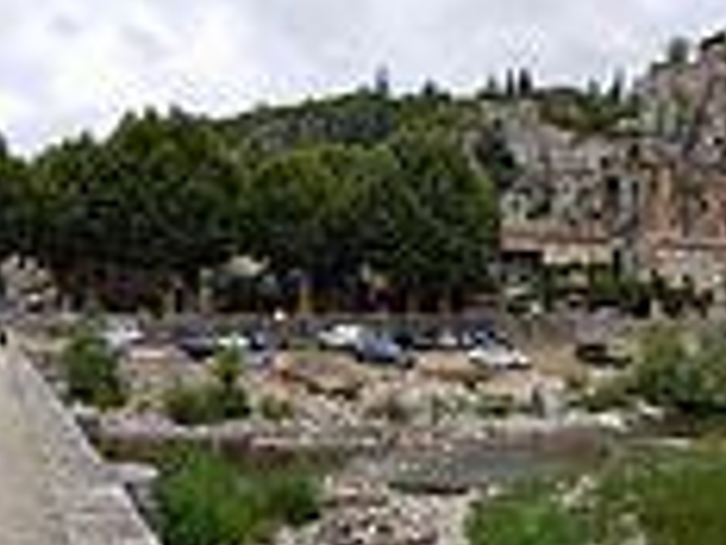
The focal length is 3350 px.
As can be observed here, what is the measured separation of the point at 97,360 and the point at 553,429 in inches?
350

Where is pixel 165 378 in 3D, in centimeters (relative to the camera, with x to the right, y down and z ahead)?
(-412, 222, 6970)

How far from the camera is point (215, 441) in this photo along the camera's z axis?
55.3m

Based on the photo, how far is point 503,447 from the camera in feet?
185

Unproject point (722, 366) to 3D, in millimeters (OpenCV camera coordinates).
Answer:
(7735, 2022, 72482)

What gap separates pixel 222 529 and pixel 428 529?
3.99 meters

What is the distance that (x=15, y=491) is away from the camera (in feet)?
106

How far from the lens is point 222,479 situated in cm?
3409

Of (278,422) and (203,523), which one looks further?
(278,422)

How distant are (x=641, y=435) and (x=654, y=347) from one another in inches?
516

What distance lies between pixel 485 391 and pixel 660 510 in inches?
1767

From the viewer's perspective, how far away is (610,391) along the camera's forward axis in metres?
71.3

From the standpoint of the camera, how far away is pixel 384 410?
64.0m

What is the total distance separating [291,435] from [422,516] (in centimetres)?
2240

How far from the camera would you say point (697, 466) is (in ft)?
102

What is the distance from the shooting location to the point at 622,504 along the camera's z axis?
3085 cm

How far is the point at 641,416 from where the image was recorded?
67956 mm

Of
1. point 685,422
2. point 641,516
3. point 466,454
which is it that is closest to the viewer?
point 641,516

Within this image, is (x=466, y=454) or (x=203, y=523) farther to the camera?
(x=466, y=454)

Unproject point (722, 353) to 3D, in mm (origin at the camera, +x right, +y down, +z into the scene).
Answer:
(7856, 1779, 73613)

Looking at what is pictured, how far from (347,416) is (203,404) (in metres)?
3.20

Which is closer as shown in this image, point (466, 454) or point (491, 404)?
point (466, 454)

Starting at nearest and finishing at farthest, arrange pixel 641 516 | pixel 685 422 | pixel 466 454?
pixel 641 516
pixel 466 454
pixel 685 422
